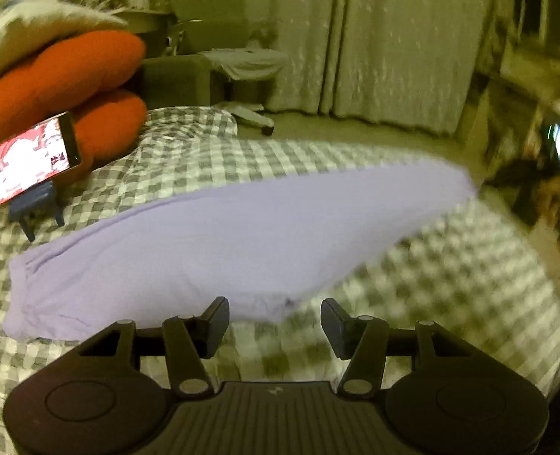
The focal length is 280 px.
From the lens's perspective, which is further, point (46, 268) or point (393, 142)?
point (393, 142)

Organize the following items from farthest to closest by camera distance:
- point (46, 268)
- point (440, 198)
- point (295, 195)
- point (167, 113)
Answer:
point (167, 113) → point (440, 198) → point (295, 195) → point (46, 268)

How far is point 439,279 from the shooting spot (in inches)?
10.33

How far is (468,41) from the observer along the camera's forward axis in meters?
1.43

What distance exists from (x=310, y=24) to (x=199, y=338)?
1.95 meters

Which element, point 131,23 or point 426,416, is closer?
point 426,416

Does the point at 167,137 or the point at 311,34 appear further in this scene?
the point at 311,34

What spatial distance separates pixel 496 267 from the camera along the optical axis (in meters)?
0.28

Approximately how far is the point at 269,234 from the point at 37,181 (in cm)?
30.9

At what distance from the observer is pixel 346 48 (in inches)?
60.69

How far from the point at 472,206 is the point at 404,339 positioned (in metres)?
0.42

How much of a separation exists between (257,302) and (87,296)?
0.513 ft

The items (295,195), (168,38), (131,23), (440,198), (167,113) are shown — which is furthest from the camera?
(168,38)

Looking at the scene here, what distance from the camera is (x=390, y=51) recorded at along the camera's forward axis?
5.102 ft

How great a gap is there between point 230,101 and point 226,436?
1688mm

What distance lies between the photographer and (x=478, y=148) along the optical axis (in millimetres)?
1933

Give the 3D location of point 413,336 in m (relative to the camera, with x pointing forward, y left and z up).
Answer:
(0.082, -0.046, -0.036)

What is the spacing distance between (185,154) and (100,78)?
205mm

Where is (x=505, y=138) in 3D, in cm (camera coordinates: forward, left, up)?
(147.4, -165.2, 67.1)

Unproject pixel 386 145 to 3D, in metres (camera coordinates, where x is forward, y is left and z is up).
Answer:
(1.619, -0.667, 0.520)

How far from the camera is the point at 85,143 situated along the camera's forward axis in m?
0.34

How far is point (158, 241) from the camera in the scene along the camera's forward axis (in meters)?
0.26

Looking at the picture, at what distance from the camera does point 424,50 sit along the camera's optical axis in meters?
1.53
